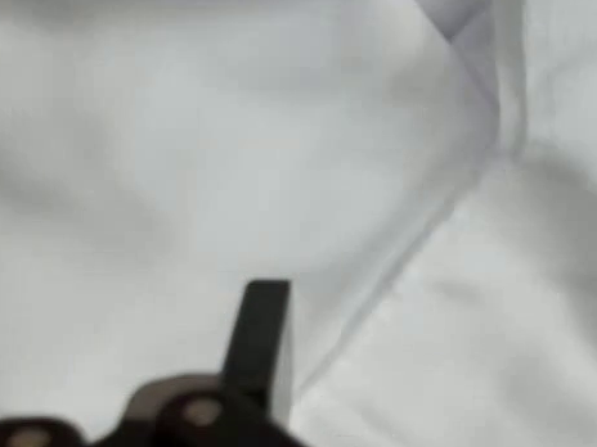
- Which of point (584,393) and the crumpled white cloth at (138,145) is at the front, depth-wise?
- In the comparison between point (584,393) and the crumpled white cloth at (138,145), the closer to the camera is the crumpled white cloth at (138,145).
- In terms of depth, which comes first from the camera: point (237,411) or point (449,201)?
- Comparing point (237,411) and point (449,201), the smaller distance from the camera belongs to point (237,411).
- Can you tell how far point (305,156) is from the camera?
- The camera is separated from point (305,156) by 234 mm.
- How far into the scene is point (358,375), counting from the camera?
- From the viewpoint of this photo, point (358,375) is 257 mm away.
